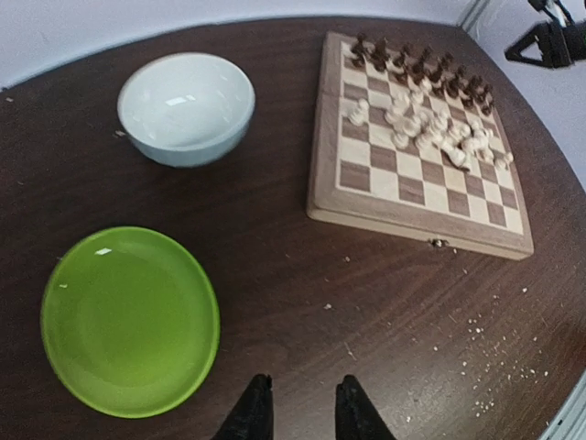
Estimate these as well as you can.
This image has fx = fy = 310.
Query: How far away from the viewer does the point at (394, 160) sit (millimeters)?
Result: It's roughly 303 mm from the lens.
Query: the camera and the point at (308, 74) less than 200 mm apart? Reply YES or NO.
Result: NO
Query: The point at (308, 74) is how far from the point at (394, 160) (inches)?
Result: 6.6 in
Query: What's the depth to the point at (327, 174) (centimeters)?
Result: Somewhere near 27.8 cm.
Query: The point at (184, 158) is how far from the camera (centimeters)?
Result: Roughly 22.8 cm.
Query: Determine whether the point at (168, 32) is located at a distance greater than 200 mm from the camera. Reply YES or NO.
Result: YES
